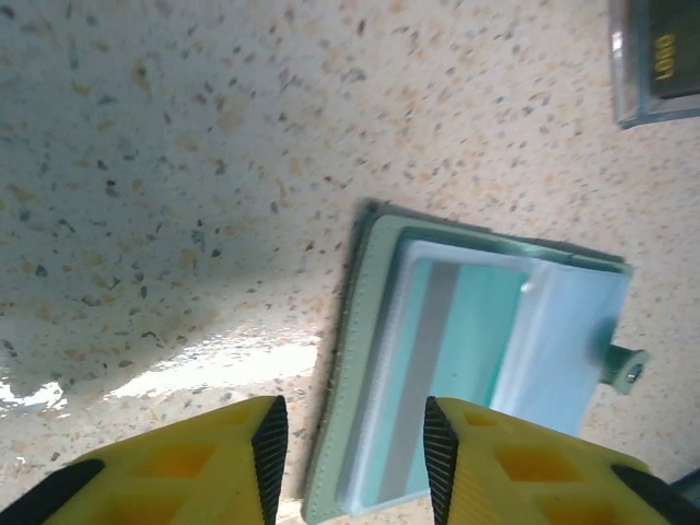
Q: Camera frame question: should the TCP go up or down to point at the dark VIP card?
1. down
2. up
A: 2
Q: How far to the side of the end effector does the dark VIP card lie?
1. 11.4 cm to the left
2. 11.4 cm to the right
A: 2
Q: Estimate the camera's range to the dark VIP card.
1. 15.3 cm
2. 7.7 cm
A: 1
